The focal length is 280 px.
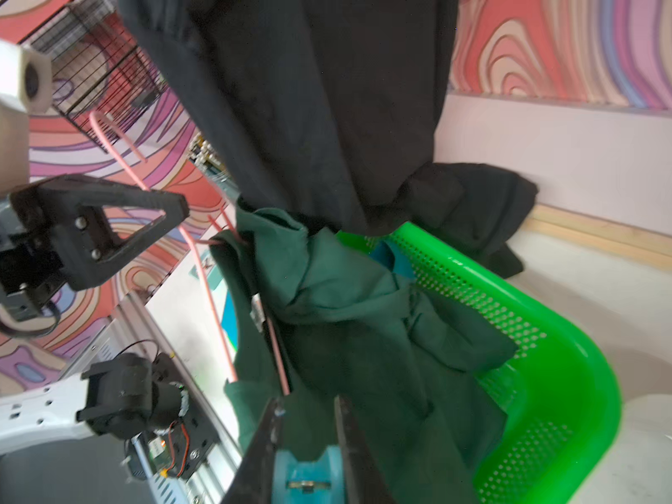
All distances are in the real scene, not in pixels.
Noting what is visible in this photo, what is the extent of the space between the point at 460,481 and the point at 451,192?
0.974ft

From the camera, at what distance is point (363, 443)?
0.08 meters

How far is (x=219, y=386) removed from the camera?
44.7 centimetres

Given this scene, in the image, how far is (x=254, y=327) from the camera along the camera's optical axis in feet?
0.73

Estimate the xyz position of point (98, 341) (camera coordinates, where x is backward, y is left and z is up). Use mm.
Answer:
(-575, 524, -184)

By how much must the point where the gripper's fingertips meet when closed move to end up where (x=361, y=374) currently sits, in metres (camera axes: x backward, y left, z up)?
(-0.185, -0.031, -0.061)

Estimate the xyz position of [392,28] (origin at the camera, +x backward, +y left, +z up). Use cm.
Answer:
(-29.0, -5.5, 21.1)

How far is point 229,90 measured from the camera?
0.604 ft

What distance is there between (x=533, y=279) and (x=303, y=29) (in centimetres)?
38.6

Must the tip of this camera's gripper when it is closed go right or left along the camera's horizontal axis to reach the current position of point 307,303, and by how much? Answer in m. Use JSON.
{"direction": "left", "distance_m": 0.022}

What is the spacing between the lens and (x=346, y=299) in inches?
11.08

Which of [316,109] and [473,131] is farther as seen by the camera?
[473,131]

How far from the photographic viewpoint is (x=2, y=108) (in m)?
0.15

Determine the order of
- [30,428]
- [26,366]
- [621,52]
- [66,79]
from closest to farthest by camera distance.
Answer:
[30,428] → [66,79] → [621,52] → [26,366]

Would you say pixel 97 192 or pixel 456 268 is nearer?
pixel 97 192

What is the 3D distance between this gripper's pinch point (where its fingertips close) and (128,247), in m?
0.17

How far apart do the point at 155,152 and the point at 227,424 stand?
509 millimetres

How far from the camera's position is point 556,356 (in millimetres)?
284

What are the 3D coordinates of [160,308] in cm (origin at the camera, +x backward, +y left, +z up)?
(-57.0, 37.7, -11.2)

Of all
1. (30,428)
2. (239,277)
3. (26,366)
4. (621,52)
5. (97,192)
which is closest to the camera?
(97,192)

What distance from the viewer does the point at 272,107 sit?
0.20 metres

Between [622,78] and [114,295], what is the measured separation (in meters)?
1.00

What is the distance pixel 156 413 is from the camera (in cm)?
38.4

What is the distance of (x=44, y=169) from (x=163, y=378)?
39.0 centimetres

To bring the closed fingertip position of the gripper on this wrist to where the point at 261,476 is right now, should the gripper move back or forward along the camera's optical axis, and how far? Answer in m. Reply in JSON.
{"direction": "back", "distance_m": 0.035}

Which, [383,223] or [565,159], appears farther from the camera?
[565,159]

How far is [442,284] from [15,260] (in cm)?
38.6
